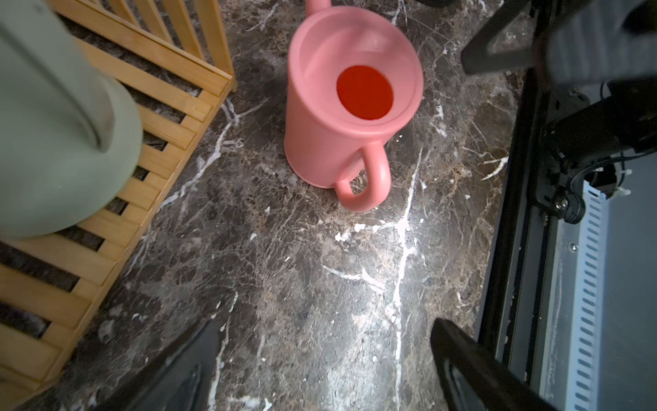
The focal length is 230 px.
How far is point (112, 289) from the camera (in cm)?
20.1
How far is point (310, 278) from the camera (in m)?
0.232
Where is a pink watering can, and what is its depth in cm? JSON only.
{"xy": [354, 69], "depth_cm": 15.7}
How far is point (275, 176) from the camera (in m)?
0.248
